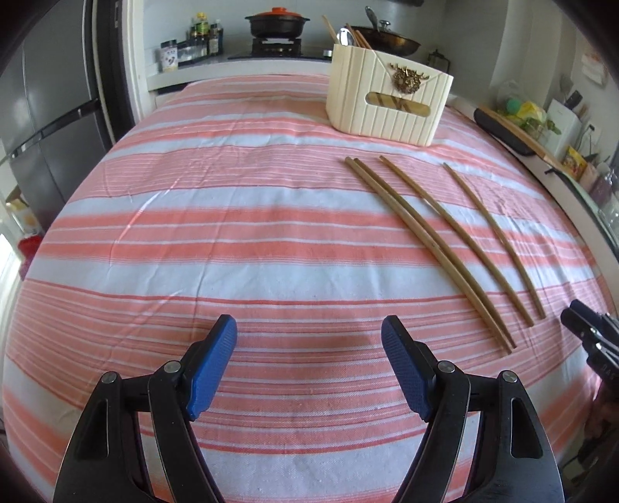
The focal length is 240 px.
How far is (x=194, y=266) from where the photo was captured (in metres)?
0.140

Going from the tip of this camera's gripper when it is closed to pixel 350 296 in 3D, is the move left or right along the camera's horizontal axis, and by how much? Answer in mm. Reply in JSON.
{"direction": "right", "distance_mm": 25}

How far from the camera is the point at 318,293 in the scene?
0.453 ft

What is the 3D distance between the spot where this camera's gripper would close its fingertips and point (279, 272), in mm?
33

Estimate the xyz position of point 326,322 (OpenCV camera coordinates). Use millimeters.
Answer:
(10, 36, 127)

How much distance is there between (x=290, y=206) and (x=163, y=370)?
0.145 m

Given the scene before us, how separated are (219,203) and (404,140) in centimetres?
26.7

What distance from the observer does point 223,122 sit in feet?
0.919

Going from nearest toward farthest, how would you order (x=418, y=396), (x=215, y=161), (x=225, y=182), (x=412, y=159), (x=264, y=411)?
(x=418, y=396) < (x=264, y=411) < (x=225, y=182) < (x=215, y=161) < (x=412, y=159)

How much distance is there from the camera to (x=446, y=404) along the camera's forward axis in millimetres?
52

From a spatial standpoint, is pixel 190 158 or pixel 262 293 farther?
pixel 190 158

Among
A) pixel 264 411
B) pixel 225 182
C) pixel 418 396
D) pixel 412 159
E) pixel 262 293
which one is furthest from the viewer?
pixel 412 159

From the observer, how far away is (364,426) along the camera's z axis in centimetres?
9.1

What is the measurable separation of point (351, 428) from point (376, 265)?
102 mm

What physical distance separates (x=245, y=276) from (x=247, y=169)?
0.119m

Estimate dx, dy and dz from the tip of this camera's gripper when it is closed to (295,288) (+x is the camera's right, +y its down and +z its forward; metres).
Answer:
(-0.007, -0.016, 0.008)

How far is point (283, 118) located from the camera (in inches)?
11.62

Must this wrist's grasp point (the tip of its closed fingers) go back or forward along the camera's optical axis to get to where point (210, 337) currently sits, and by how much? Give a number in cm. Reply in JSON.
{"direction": "back", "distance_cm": 4.0}

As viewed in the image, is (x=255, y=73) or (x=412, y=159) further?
(x=255, y=73)

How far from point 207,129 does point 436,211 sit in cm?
29.1

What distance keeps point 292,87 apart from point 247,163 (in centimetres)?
36.1

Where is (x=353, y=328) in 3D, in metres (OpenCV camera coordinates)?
(0.025, 0.040, 0.126)

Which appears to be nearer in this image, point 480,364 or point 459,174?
point 480,364

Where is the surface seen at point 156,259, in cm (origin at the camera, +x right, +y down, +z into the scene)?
(-10.3, 0.2, 13.9)

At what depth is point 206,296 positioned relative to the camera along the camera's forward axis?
0.422ft

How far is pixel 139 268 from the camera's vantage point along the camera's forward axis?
13.4cm

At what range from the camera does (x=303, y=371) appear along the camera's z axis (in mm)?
108
